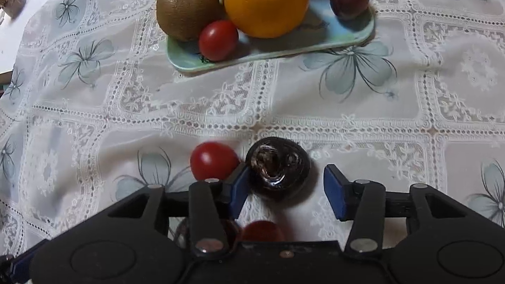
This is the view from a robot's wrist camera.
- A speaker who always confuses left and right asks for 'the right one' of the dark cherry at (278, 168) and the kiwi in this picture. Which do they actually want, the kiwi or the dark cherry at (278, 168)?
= the kiwi
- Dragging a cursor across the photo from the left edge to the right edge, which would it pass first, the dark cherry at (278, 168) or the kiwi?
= the kiwi
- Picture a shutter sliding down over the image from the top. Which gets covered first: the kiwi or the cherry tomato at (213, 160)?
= the kiwi
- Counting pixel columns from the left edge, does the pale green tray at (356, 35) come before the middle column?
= no
